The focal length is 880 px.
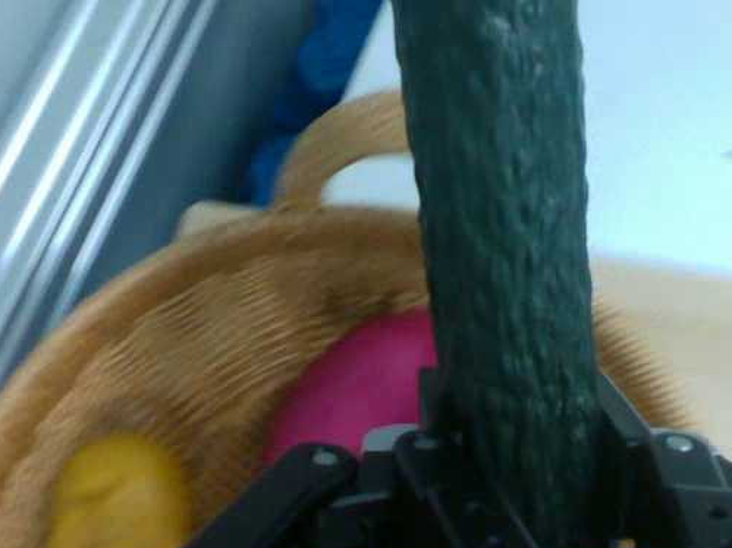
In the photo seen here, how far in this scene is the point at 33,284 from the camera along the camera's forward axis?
1.357ft

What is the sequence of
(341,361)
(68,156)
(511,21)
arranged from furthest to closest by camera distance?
(68,156) → (341,361) → (511,21)

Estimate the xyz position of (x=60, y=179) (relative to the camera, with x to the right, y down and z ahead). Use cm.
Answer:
(-14.6, -4.6, 42.8)

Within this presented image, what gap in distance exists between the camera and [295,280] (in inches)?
13.75

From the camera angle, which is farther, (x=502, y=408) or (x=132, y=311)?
(x=132, y=311)

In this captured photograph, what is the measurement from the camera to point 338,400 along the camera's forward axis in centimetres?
32.6

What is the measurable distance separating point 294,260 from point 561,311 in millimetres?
219

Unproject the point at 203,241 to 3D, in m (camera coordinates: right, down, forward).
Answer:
(-0.063, -0.013, 0.341)

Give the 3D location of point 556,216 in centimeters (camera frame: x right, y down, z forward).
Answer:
(2.9, -0.9, 13.4)

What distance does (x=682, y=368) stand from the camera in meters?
0.358

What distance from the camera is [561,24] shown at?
0.429 ft

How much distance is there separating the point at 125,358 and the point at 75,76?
167mm

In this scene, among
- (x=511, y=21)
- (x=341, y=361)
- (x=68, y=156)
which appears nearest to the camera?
(x=511, y=21)

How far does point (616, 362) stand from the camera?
0.316 metres

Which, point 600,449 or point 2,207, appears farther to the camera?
point 2,207

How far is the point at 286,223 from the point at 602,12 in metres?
0.193

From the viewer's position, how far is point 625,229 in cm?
38.1

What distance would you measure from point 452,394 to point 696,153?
287 millimetres

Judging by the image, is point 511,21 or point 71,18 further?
point 71,18

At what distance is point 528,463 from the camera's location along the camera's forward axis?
5.49 inches

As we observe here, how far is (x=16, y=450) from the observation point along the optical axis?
338 mm

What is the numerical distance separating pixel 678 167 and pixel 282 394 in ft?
0.645

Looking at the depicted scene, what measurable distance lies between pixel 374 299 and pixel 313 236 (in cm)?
3.5
